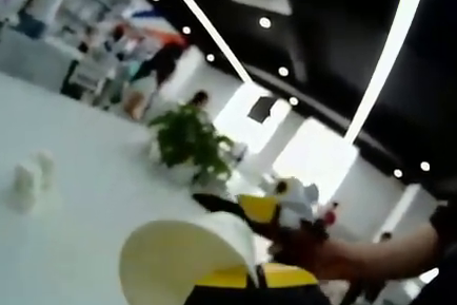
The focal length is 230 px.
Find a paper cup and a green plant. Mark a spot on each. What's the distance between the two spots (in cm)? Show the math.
Paper cup: pixel (167, 255), depth ≈ 10.5 cm
Green plant: pixel (189, 139), depth ≈ 76.5 cm
Gap across the image ≈ 22.5 cm
Depth gap = 76.5 - 10.5 = 66.0 cm
Straight-line distance = √(gap across the image² + depth gap²) = √(22.5² + 66.0²) = 69.7 cm
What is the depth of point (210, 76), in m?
6.281
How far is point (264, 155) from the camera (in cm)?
576.0
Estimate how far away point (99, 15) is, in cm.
303.7
